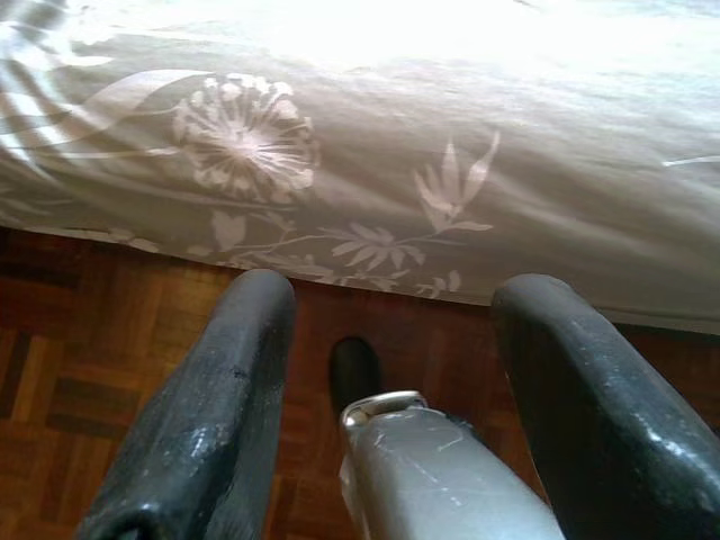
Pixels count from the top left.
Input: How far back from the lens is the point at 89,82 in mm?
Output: 284 millimeters
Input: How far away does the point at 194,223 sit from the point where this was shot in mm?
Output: 355 millimeters
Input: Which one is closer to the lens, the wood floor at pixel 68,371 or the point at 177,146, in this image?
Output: the point at 177,146
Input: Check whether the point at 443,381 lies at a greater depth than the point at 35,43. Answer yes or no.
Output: yes
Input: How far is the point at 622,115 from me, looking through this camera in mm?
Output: 267 millimeters
